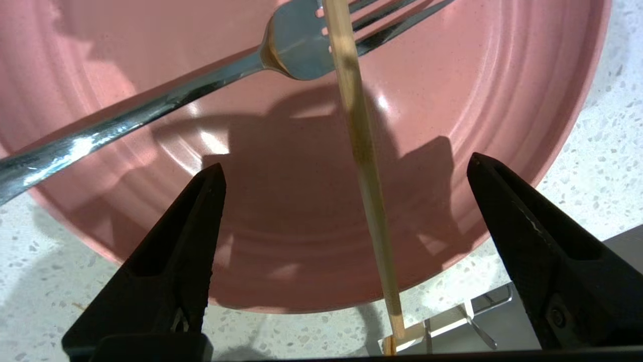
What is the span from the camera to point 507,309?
0.542 meters
